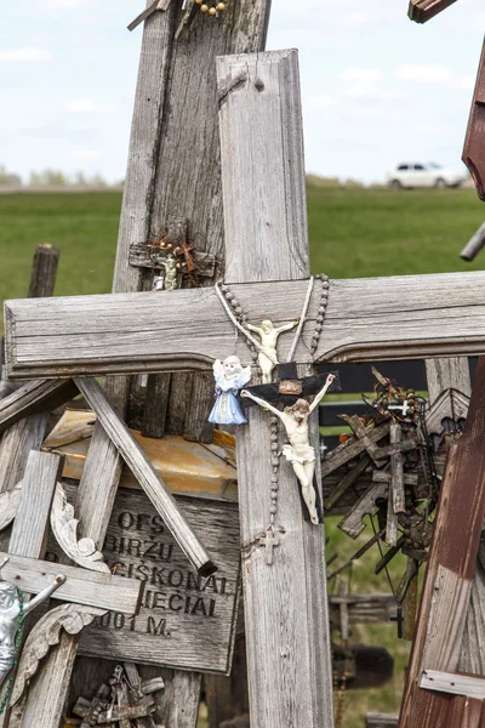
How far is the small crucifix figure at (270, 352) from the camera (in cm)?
351.6
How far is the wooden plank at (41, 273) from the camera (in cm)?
557.4
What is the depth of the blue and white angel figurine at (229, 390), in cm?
350.2
